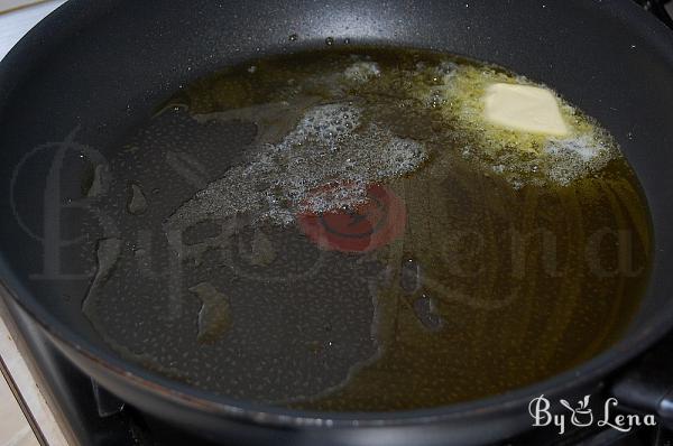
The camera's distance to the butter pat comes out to 48.9 cm.
